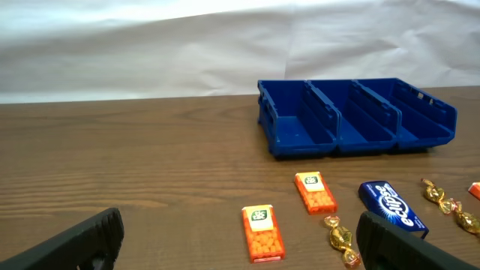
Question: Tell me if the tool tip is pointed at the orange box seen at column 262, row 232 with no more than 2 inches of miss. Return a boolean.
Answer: False

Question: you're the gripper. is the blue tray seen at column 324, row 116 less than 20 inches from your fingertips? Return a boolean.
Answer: True

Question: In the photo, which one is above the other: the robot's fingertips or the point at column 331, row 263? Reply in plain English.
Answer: The robot's fingertips appear above the point at column 331, row 263 in the photo.

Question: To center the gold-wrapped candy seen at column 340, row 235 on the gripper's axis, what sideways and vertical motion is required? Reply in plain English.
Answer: You'd move 4.3 inches right and 5.7 inches down.

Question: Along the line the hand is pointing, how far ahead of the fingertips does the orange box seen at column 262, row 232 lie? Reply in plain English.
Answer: 4.9 inches from the fingertips.

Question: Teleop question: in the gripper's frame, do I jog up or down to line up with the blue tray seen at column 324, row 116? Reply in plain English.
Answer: Move the gripper down.

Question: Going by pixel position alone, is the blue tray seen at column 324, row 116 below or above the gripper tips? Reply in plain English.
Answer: The blue tray seen at column 324, row 116 appears above the gripper tips in the photo.

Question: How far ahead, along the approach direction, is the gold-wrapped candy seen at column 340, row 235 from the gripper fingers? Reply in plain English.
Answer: The gold-wrapped candy seen at column 340, row 235: 5.0 inches.

